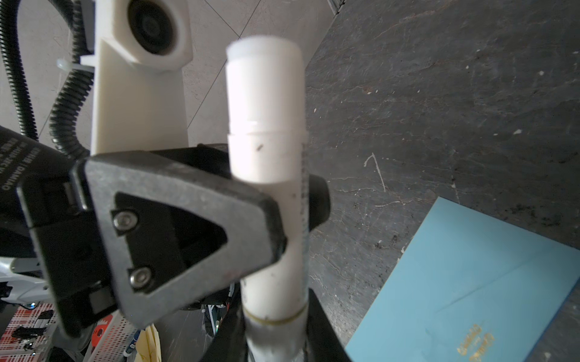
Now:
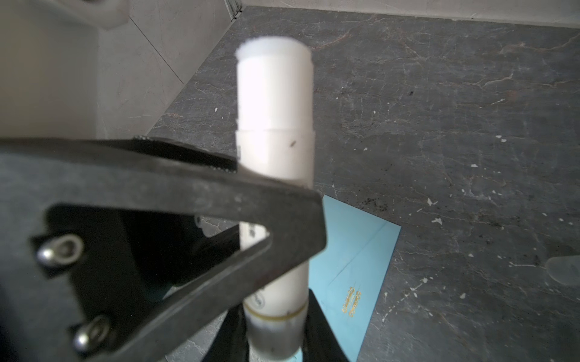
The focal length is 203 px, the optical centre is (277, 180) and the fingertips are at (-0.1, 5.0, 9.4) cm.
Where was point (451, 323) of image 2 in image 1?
out of view
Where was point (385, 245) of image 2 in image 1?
[552, 279]
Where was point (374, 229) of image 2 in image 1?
[528, 250]
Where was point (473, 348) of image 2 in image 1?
out of view
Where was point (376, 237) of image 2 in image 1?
[532, 264]
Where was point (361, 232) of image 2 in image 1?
[501, 252]
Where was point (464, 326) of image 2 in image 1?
out of view
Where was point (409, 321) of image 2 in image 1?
out of view
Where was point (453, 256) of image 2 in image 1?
out of view
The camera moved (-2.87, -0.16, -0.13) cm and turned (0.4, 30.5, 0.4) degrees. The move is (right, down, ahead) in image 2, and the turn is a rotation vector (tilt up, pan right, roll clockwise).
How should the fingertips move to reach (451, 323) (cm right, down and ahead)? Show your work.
Match in image 1: out of view, so can't triangulate
Depth by eye ≈ 22.4 cm
Right of the camera ≈ 19.2 cm
Down from the camera ≈ 14.8 cm
Offset = (right, down, depth) - fingertips = (19.2, 14.8, 22.4) - (-0.1, 5.0, 9.4) = (19.3, 9.8, 13.0) cm
Between the fingers? no
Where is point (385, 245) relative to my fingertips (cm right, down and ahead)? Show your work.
Match in image 1: (552, 279)
Lens distortion: small
Corrected for the turn = (552, 279) rotated by (-0.4, -30.5, -0.4) degrees = (364, 244)
Shift in x = 364 - 385 = -21 px
Pixels from centre = 364 - 277 = 87 px
Depth = (focal length × move right - pixels from centre × move ahead) / shift = (203 × (-2.87) - 87 × (-0.13)) / (-21) = (-582.61 - (-11.31)) / (-21) = -571.3 / (-21) = 27.2 cm
Right of the camera ≈ 14.5 cm
Down from the camera ≈ 8.1 cm
Offset = (right, down, depth) - fingertips = (14.5, 8.1, 27.2) - (-0.1, 5.0, 9.4) = (14.6, 3.1, 17.8) cm
Between the fingers? no
